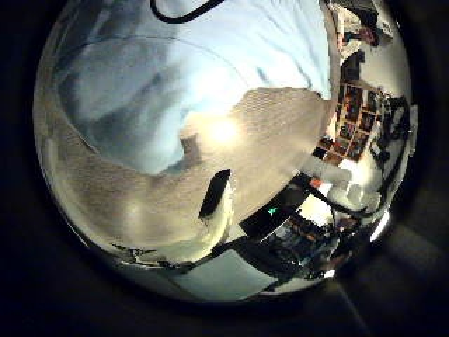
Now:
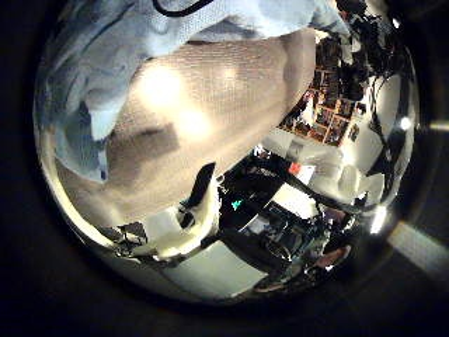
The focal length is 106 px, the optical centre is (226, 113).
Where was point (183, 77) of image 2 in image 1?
[287, 158]
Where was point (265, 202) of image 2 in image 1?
[295, 209]
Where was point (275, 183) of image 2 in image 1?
[302, 195]
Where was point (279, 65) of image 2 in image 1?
[318, 123]
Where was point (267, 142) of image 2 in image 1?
[299, 165]
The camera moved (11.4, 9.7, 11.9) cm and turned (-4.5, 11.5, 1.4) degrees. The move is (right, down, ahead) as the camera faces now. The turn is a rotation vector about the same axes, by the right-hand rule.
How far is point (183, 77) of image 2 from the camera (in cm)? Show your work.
Match in image 1: (287, 158)
Lens distortion: too large to triangulate
Depth ≈ 8.0 cm
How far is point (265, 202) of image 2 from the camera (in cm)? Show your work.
Match in image 1: (295, 209)
Lens distortion: too large to triangulate
Depth ≈ 26.6 cm
